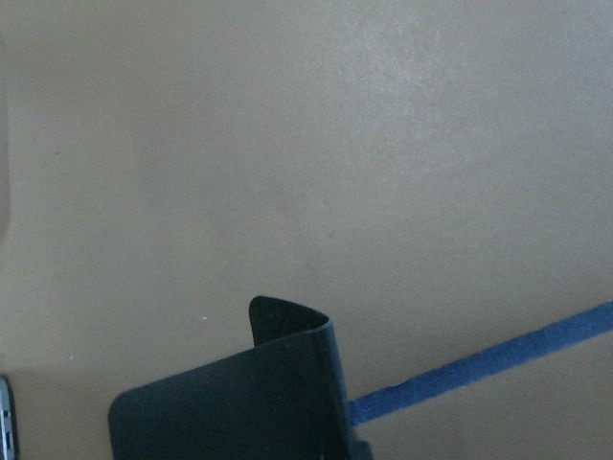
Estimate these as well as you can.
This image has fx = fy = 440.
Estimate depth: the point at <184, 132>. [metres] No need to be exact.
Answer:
Approx. 0.24 metres.
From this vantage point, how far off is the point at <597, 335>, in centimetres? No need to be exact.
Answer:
Approx. 17 centimetres.
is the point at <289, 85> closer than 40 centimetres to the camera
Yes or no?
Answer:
Yes.
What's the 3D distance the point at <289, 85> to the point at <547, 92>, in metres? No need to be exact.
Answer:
Approx. 0.12 metres.
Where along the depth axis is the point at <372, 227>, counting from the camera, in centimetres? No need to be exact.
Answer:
Approx. 20 centimetres.
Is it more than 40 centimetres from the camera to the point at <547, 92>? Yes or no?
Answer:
No.
